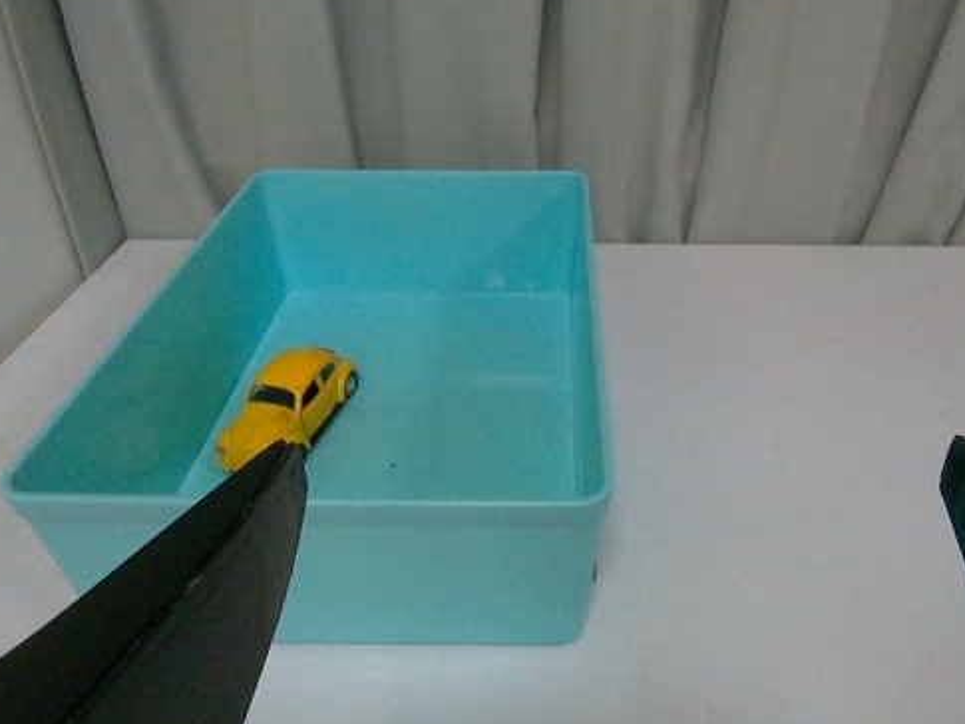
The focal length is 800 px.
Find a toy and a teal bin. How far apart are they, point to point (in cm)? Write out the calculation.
Toy: pixel (299, 388), depth ~ 43.9 cm
Teal bin: pixel (458, 478), depth ~ 44.3 cm
Difference across the image ~ 10.1 cm
Depth difference = 44.3 - 43.9 = 0.4 cm
Straight-line distance = sqrt(difference across the image**2 + depth difference**2) = sqrt(10.1**2 + 0.4**2) = 10.1 cm
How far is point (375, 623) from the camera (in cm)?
35.1
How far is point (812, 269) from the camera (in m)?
0.661
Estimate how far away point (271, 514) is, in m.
0.090
